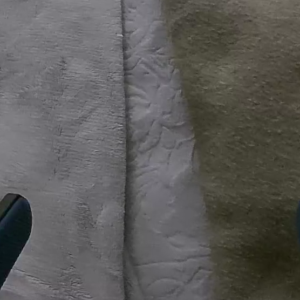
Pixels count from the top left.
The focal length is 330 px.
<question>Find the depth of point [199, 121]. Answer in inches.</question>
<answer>7.4 in</answer>
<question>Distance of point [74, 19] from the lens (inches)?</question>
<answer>8.4 in</answer>
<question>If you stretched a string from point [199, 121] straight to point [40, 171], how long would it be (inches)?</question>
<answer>4.1 in</answer>
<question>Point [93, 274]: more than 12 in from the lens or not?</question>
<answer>no</answer>
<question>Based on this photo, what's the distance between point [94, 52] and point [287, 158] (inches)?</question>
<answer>5.4 in</answer>
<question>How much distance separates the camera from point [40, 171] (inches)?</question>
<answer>8.0 in</answer>
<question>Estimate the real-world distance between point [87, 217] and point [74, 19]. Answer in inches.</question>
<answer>5.2 in</answer>
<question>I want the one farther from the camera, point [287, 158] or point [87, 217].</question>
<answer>point [87, 217]</answer>
